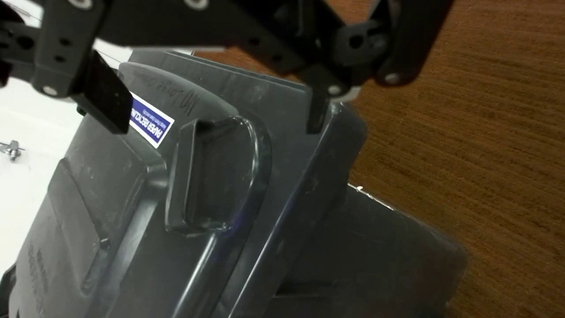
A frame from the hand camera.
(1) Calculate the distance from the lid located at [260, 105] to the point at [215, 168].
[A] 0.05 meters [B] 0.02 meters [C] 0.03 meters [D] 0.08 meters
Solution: [D] 0.08 meters
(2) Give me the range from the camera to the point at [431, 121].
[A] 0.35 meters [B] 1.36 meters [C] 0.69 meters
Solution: [B] 1.36 meters
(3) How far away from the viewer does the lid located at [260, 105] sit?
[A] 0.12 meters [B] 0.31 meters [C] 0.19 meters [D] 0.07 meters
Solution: [B] 0.31 meters
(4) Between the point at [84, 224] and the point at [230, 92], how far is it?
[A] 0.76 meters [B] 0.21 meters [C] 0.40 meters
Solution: [B] 0.21 meters
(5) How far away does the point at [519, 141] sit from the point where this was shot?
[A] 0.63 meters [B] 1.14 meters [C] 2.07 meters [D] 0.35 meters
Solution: [B] 1.14 meters
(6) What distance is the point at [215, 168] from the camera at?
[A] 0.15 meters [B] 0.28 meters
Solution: [B] 0.28 meters
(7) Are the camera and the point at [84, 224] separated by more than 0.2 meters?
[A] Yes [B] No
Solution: [A] Yes
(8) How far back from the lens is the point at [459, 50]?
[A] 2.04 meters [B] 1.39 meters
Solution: [B] 1.39 meters
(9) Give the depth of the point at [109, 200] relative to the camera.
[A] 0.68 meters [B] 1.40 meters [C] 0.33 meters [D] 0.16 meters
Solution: [C] 0.33 meters
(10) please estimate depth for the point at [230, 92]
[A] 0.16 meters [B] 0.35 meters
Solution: [B] 0.35 meters
